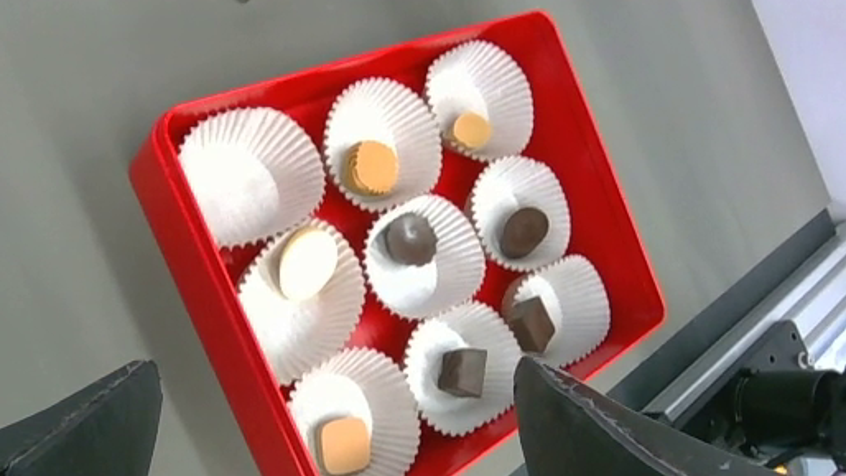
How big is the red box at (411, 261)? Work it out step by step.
Physical span ≈ 20.3 cm
Edge pixels: (326, 65), (492, 448)
Span in the image = √((492 − 326)² + (448 − 65)²) = 417 px
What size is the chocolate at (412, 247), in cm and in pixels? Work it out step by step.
Physical span ≈ 2.9 cm
Edge pixels: (398, 218), (422, 265)
Span in the image = √((422 − 398)² + (265 − 218)²) = 53 px
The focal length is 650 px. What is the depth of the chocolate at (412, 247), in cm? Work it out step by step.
Distance = focal length × physical span / span in the image = 650 × 2.9 / 53 = 35.6 cm
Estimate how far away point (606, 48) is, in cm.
48.6
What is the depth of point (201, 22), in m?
0.34
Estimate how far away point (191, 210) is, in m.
0.26
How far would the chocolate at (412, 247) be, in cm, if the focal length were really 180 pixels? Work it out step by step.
Distance = focal length × physical span / span in the image = 180 × 2.9 / 53 = 9.8 cm
